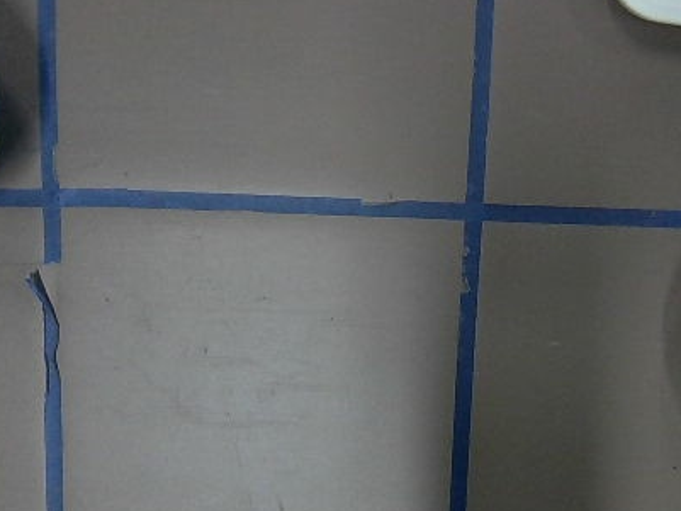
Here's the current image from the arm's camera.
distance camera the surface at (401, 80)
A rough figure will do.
0.45 m.
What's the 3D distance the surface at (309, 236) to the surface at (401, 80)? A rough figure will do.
0.10 m.
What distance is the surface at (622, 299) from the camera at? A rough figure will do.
0.44 m.
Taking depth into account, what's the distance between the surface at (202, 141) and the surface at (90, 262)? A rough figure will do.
0.10 m.
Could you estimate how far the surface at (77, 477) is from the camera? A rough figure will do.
0.47 m.
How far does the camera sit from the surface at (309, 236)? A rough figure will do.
0.46 m.
